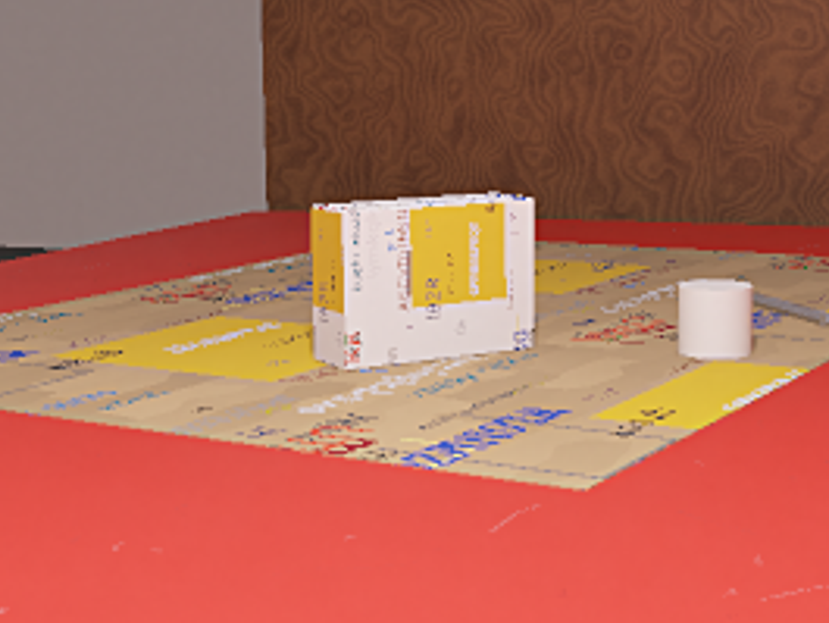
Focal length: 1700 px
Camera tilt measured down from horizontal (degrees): 9
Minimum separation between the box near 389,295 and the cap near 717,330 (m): 0.05
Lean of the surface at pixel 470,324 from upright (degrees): 0
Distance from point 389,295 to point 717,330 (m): 0.12
